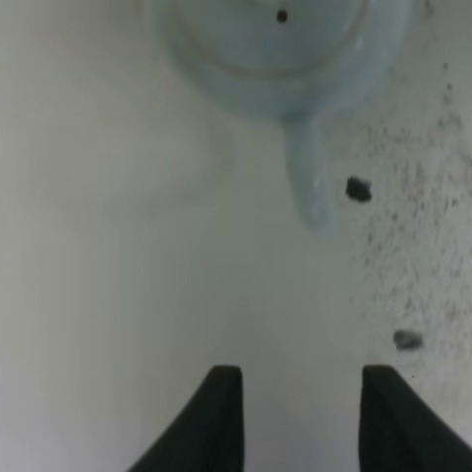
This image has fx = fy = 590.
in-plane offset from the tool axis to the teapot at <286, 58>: 0.5 cm left, 5.2 cm up
